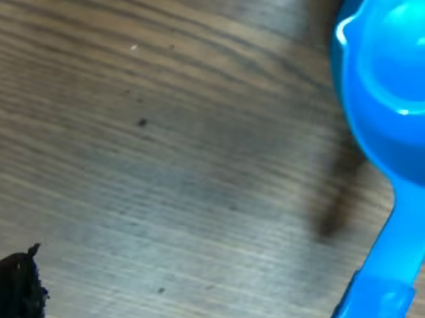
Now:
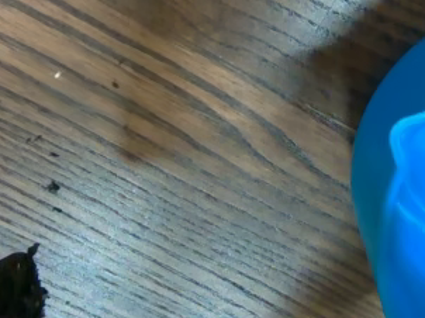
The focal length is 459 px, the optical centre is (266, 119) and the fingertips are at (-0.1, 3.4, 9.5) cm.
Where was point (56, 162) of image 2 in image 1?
[142, 106]
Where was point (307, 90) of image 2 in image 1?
[295, 28]
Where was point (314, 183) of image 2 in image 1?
[312, 90]
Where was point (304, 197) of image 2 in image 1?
[308, 101]
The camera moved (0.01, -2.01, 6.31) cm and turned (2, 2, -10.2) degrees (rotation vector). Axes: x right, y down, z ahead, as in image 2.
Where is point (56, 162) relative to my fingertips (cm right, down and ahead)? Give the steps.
In image 1: (142, 106)
Lens distortion: small
With the camera's turn undone = (142, 106) rotated by (-2, -2, 10.2) degrees = (128, 99)
Shift in x = 128 − 56 = 72 px
Pixels from centre = 128 − 266 = -138 px
Depth = (focal length × move right − pixels from centre × move ahead) ÷ shift = (459 × 0.01 − (-138) × 6.31) ÷ 72 = (4.59 − (-870.78)) ÷ 72 = 875.37 ÷ 72 = 12.2 cm
Right of the camera = (x − centre x) × depth ÷ focal length = (56 − 266) × 12.2 ÷ 459 = -5.6 cm
Down from the camera = (y − centre y) × depth ÷ focal length = (162 − 119) × 12.2 ÷ 459 = 1.1 cm
Offset = (right, down, depth) − fingertips = (-5.6, 1.1, 12.2) − (-0.1, 3.4, 9.5) = (-5.5, -2.3, 2.7) cm
Between the fingers? no
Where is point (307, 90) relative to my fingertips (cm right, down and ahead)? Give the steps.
In image 1: (295, 28)
Lens distortion: small
With the camera's turn undone = (295, 28) rotated by (-2, -2, 10.2) degrees = (293, 50)
Shift in y = 50 − 90 = -40 px
Pixels from centre = 50 − 119 = -69 px
Depth = (focal length × move down − pixels from centre × move ahead) ÷ shift = (459 × (-2.01) − (-69) × 6.31) ÷ (-40) = (-922.59 − (-435.39)) ÷ (-40) = -487.2 ÷ (-40) = 12.2 cm
Right of the camera = (x − centre x) × depth ÷ focal length = (307 − 266) × 12.2 ÷ 459 = 1.1 cm
Down from the camera = (y − centre y) × depth ÷ focal length = (90 − 119) × 12.2 ÷ 459 = -0.8 cm
Offset = (right, down, depth) − fingertips = (1.1, -0.8, 12.2) − (-0.1, 3.4, 9.5) = (1.2, -4.2, 2.7) cm
Between the fingers? no
